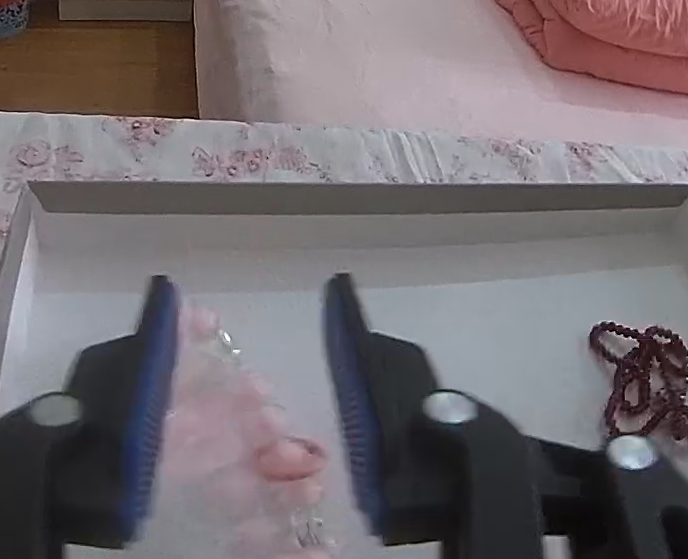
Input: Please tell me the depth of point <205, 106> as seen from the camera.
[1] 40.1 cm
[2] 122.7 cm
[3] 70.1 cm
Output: [2] 122.7 cm
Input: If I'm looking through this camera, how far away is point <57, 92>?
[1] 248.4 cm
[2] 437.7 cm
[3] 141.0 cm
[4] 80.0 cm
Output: [3] 141.0 cm
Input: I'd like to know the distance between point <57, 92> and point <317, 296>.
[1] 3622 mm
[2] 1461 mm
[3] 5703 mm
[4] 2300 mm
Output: [2] 1461 mm
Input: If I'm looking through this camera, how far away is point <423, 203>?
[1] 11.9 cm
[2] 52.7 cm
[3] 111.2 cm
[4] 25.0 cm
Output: [4] 25.0 cm
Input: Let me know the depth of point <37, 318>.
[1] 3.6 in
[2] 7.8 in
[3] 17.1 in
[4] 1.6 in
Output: [2] 7.8 in
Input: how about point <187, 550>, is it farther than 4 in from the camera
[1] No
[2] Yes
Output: [2] Yes
